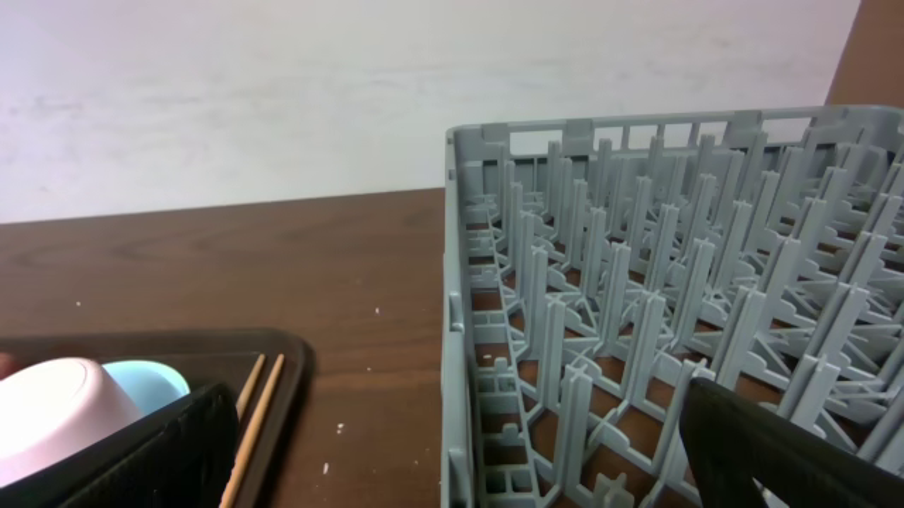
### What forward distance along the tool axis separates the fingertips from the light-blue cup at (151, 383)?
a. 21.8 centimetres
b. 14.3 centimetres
b.

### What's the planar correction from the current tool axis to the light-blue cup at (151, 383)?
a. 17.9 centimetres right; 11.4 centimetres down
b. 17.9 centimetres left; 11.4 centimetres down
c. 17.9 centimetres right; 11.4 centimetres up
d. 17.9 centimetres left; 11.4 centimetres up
b.

